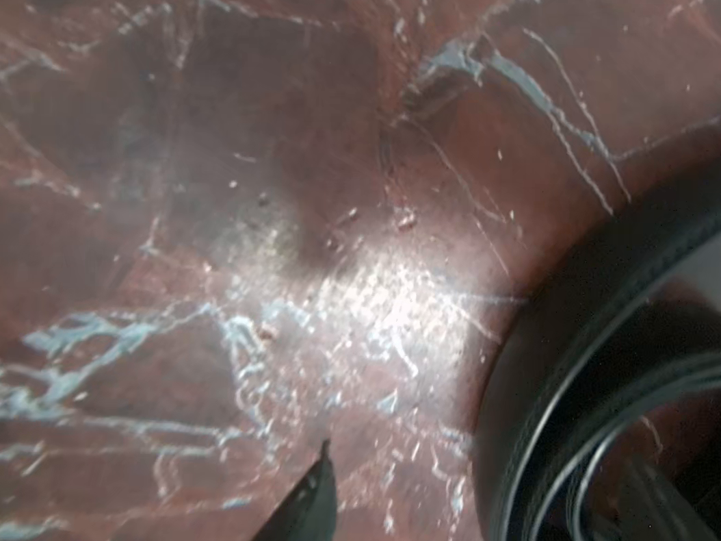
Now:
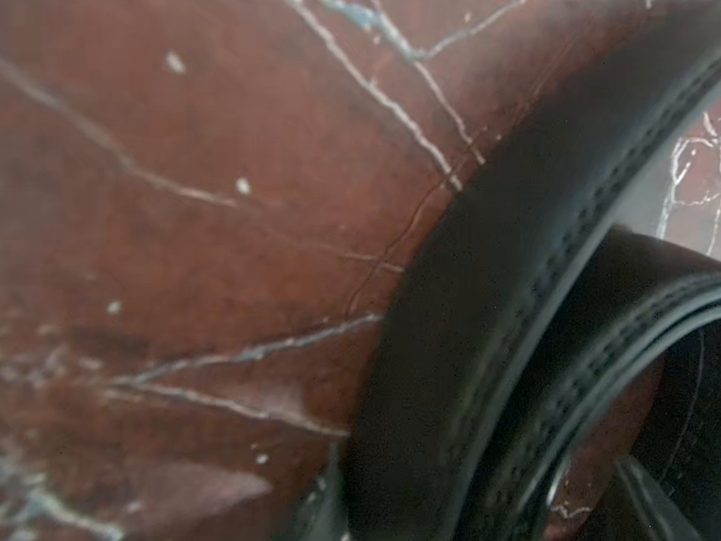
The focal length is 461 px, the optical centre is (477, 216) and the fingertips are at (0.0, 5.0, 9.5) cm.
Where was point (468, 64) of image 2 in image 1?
[640, 164]
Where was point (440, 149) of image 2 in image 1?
[613, 210]
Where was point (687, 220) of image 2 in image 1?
out of view
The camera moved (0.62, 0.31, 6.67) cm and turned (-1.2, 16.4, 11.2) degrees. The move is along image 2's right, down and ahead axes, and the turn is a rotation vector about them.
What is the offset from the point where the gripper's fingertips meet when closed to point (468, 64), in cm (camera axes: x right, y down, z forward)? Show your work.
In image 1: (640, 164)
Lens distortion: small
With the camera's turn undone = (640, 164) rotated by (1.2, -16.4, -11.2) degrees = (490, 141)
Shift in y = 141 − 64 = 77 px
Pixels from centre = 141 − 216 = -75 px
Depth = (focal length × move down − pixels from centre × move ahead) ÷ shift = (461 × 0.31 − (-75) × 6.67) ÷ 77 = (142.91 − (-500.25)) ÷ 77 = 643.16 ÷ 77 = 8.4 cm
Right of the camera ≈ -0.2 cm
Down from the camera ≈ -2.6 cm
From the fingertips = (right, down, depth) − fingertips = (-0.2, -2.6, 8.4) − (0.0, 5.0, 9.5) = (-0.2, -7.6, -1.1) cm
Between the fingers? no
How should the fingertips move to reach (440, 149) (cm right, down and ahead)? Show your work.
In image 1: (613, 210)
Lens distortion: small, but non-square pixels can throw off triangulation
Depth by eye ≈ 8.9 cm
Right of the camera = (x − centre x) × depth ÷ focal length = (440 − 477) × 8.9 ÷ 461 = -0.7 cm
Down from the camera = (y − centre y) × depth ÷ focal length = (149 − 216) × 8.9 ÷ 461 = -1.3 cm
From the fingertips = (right, down, depth) − fingertips = (-0.7, -1.3, 8.9) − (0.0, 5.0, 9.5) = (-0.7, -6.3, -0.6) cm
Between the fingers? no
